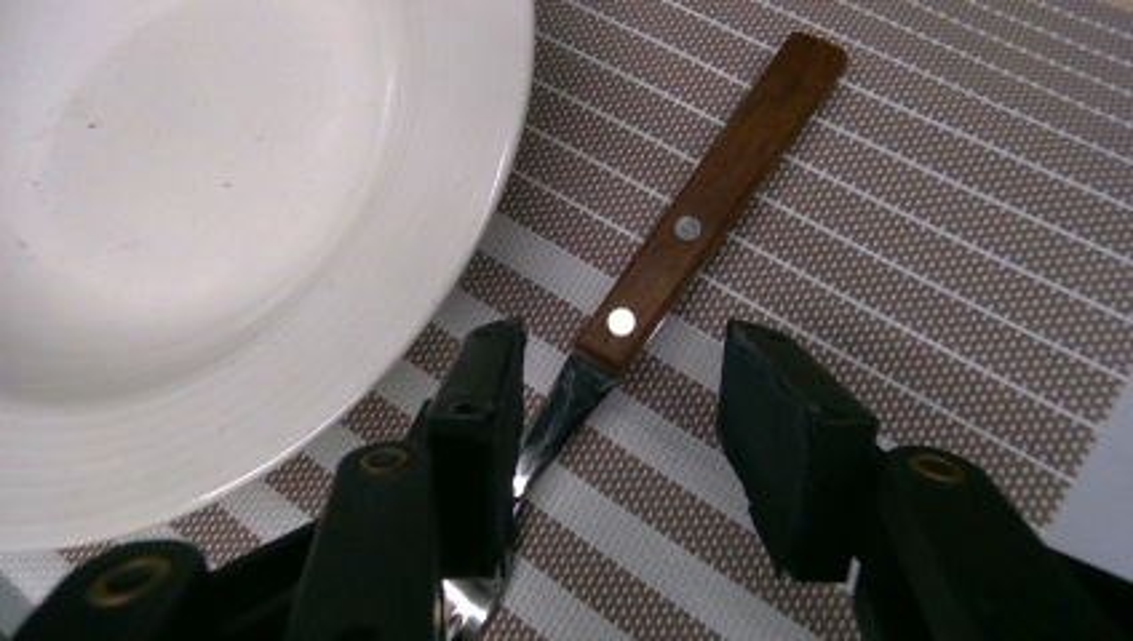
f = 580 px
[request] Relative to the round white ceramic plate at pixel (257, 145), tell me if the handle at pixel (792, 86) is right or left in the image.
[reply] right
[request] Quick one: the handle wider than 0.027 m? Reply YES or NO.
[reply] NO
